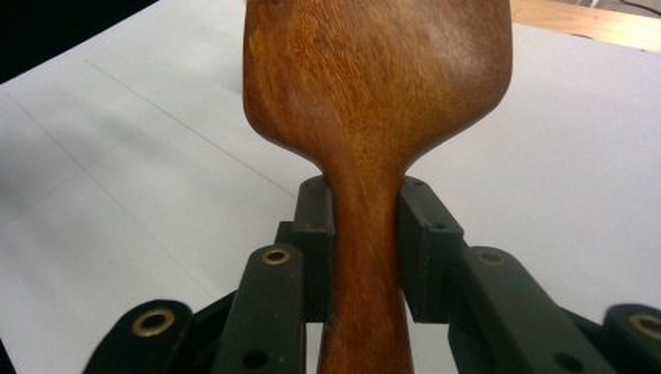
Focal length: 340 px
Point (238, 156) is 0.0 centimetres above the work surface.
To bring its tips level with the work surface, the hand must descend 11.6 centimetres.
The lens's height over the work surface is 21.1 centimetres.
